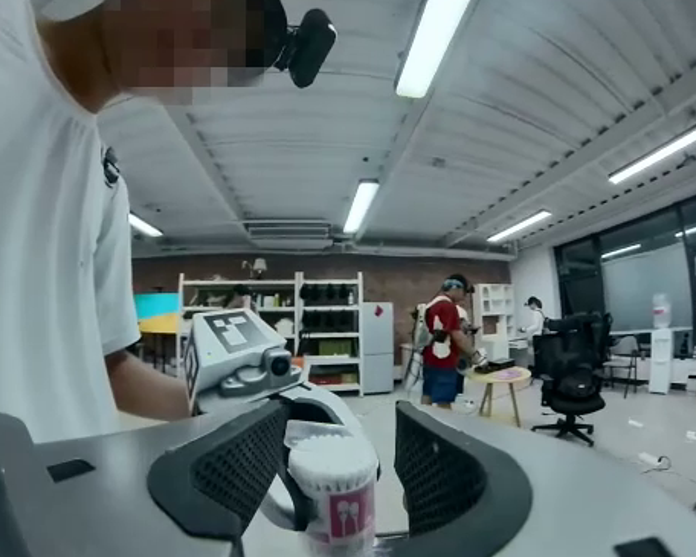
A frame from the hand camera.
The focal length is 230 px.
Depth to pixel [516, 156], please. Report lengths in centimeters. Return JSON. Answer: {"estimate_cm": 218}
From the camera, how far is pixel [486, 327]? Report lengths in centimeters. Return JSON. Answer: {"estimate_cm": 461}
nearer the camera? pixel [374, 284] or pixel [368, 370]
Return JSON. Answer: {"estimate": "pixel [368, 370]"}
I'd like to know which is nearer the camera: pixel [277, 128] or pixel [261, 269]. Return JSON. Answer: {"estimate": "pixel [277, 128]"}
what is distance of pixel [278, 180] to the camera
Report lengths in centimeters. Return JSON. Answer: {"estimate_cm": 273}
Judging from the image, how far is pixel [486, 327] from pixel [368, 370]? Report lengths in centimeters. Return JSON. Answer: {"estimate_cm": 285}
